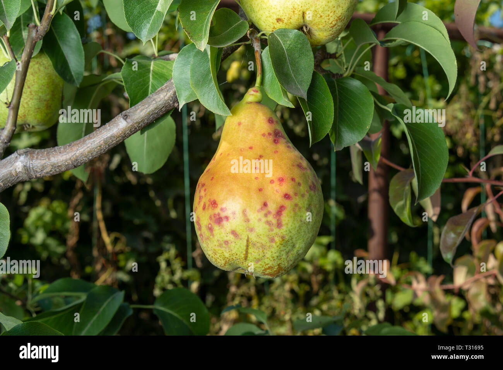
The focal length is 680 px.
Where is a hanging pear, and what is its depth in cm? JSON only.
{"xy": [257, 195], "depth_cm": 34.8}
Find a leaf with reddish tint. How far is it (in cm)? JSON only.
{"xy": [455, 232], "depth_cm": 53.9}
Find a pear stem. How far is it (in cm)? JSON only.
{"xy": [257, 55], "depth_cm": 36.8}
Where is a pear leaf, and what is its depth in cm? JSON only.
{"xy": [318, 108], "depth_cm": 37.2}
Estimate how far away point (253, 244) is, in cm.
34.9
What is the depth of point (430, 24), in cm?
40.9
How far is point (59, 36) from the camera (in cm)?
44.1
